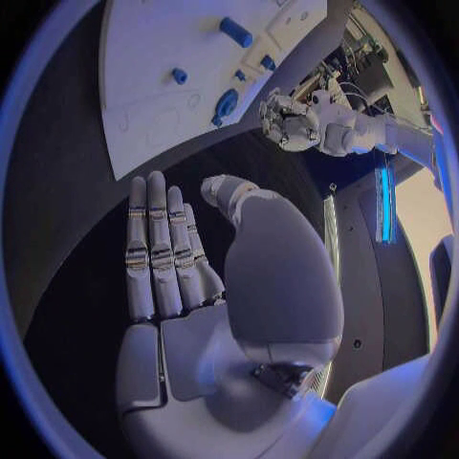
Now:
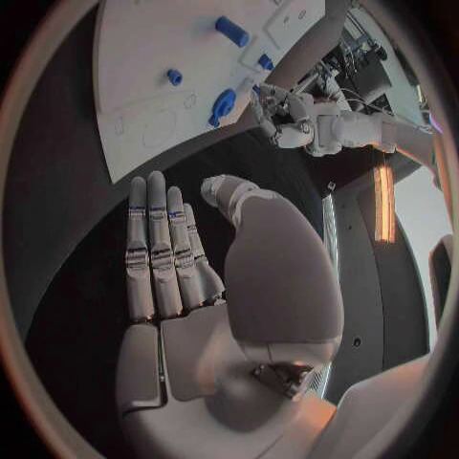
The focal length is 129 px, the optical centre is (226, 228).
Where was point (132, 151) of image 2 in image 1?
[136, 149]
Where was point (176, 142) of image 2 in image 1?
[179, 140]
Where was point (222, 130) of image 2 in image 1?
[224, 130]
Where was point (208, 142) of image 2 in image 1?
[211, 142]
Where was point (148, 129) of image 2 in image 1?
[152, 127]
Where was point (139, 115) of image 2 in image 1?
[143, 113]
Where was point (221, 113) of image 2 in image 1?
[224, 113]
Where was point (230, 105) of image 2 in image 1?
[233, 105]
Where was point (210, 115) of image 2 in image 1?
[213, 114]
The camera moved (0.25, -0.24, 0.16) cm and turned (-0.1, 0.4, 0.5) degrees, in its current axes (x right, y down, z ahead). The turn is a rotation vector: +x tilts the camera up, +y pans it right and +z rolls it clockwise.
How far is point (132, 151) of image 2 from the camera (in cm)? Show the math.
In image 1: (136, 149)
Lens distortion: too large to triangulate
Estimated depth ≈ 15.0 cm
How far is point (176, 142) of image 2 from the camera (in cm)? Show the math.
In image 1: (179, 140)
Lens distortion: too large to triangulate
Estimated depth ≈ 22.9 cm
